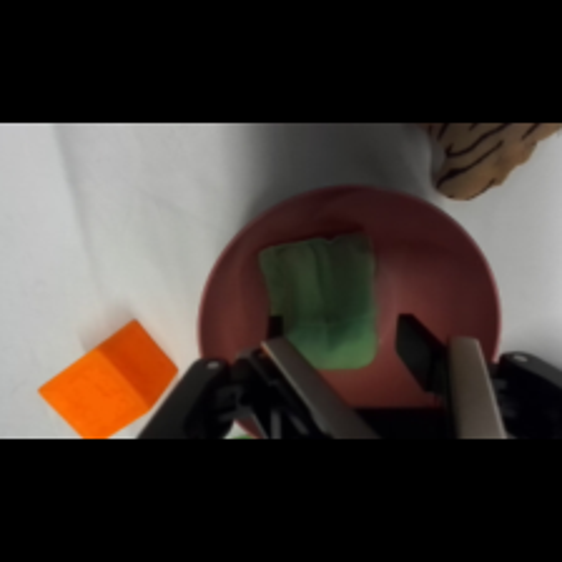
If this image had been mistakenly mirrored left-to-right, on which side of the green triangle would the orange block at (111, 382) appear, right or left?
Right
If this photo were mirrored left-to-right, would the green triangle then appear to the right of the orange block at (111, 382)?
No
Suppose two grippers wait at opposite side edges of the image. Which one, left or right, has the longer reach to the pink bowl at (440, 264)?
Left
